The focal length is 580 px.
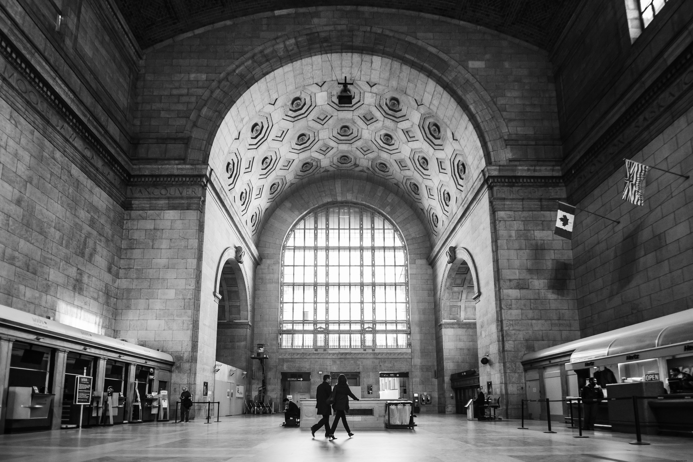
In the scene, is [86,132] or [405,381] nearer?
[86,132]

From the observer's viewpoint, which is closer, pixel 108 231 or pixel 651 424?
pixel 651 424

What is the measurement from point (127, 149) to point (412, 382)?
744 inches

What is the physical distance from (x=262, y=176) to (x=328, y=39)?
8409 mm

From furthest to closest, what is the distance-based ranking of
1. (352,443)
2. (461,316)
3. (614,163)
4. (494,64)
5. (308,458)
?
(461,316) > (494,64) > (614,163) > (352,443) > (308,458)

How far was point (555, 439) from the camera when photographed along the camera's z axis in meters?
9.96

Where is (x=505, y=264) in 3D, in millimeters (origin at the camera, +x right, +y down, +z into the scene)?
(5408, 1130, 19578)

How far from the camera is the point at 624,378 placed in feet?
41.1

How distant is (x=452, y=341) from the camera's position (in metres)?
28.9

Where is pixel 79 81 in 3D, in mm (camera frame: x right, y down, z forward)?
(-7617, -4276, 16453)

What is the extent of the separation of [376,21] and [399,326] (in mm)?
16886

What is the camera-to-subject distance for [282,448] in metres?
8.78

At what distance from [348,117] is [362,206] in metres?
7.73

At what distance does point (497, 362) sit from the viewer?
19047mm

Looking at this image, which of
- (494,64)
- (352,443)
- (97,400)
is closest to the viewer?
(352,443)

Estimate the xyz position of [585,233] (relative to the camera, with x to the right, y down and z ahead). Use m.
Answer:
(7.73, 0.07, 18.62)

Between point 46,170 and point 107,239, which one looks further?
point 107,239

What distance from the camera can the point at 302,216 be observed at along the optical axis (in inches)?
1320

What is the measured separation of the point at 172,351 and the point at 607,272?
1359 cm

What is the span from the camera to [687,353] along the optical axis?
10.5 metres

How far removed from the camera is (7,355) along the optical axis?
35.3 ft

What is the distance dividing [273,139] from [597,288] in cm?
1510

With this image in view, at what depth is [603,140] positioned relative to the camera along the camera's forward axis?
17344mm
